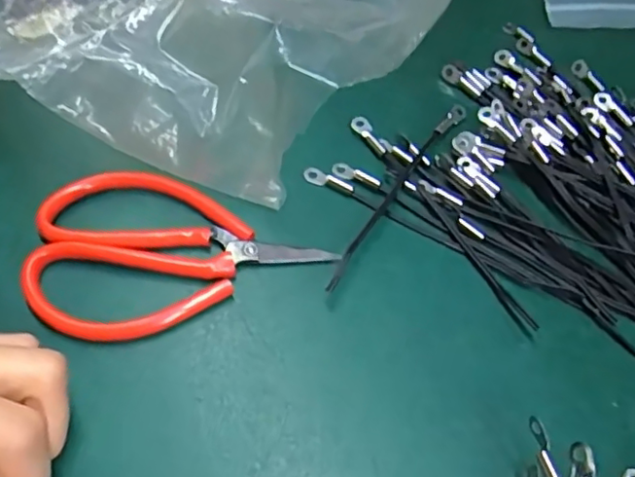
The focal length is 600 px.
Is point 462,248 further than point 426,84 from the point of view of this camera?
No

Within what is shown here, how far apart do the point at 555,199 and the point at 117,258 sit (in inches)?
7.34

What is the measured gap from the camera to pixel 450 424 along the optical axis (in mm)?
211

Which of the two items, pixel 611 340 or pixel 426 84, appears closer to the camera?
pixel 611 340

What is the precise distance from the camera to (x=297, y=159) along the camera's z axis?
27.1 centimetres

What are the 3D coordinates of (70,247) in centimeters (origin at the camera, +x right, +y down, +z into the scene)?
(-9.4, 0.4, 23.3)

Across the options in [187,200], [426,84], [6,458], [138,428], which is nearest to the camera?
[6,458]

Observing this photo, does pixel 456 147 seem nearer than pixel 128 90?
No

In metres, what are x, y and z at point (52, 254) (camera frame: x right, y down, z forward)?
(-0.100, 0.006, 0.231)

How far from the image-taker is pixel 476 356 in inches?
8.85

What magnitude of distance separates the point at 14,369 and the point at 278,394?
86mm

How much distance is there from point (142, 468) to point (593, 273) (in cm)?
18.8

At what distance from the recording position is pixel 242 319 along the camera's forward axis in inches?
9.02

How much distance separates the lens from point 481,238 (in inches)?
9.85

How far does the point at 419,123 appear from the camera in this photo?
11.47 inches

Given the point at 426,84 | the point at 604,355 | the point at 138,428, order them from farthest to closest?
the point at 426,84, the point at 604,355, the point at 138,428

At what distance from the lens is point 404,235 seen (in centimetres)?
25.5

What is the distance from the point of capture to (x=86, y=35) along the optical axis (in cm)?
22.5

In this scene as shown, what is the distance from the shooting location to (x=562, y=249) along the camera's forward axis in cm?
24.7

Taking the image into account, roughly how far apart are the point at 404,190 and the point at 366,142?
0.106ft

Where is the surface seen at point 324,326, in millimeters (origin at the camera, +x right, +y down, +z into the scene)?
(3, 34, 229)

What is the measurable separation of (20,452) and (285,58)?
146 millimetres

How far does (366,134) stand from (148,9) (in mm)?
107
